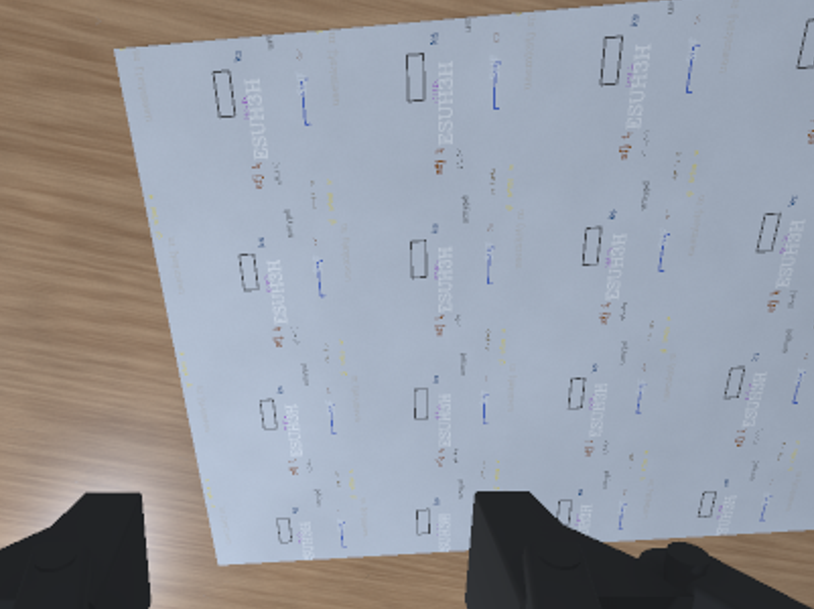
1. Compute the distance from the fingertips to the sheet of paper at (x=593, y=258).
Roughly 17.2 cm.
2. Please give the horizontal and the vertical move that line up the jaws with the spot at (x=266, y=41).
1.2 cm to the left and 8.1 cm up should do it.
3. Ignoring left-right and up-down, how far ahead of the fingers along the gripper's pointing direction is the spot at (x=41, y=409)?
15.3 cm.
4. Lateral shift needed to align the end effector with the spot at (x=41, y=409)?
Probably 10.4 cm to the left.
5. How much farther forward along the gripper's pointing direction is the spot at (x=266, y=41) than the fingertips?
13.3 cm along the approach axis.
